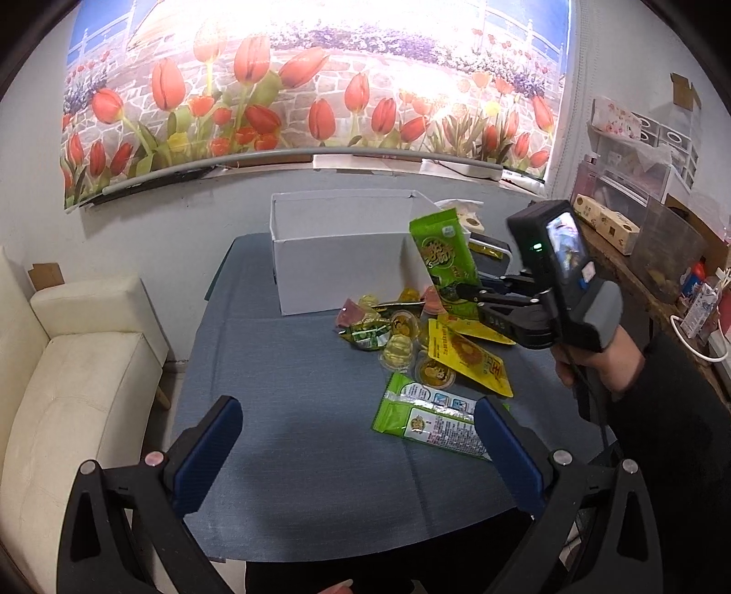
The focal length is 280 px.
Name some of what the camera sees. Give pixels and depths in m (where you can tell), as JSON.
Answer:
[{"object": "blue table", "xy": [297, 411], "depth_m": 0.285}, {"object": "cream sofa", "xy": [69, 389]}, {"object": "cluttered shelf", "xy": [640, 238]}, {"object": "green packet", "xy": [441, 251], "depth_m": 0.273}, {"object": "tulip poster", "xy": [297, 92], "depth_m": 0.448}]

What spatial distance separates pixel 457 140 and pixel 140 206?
86.8cm

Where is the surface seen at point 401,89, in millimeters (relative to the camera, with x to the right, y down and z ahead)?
(96, -523, 486)

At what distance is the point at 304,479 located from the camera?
0.753 ft

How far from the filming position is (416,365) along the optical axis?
31.9cm

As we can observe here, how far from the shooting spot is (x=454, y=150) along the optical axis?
0.63 meters

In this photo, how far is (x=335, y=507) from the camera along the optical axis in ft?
0.69

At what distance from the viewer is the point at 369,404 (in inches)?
11.80

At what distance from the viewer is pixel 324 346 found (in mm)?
359

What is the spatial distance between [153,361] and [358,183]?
833 mm

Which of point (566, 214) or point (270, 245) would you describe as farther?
point (270, 245)

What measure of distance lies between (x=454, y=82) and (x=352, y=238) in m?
0.55

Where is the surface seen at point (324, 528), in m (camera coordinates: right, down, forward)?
(-0.032, 0.188, 0.195)

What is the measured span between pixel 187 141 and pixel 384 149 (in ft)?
1.53

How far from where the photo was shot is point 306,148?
21.35 inches

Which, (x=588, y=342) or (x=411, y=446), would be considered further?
(x=411, y=446)

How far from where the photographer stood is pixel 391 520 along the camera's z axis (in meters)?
0.20

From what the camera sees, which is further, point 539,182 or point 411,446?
point 539,182
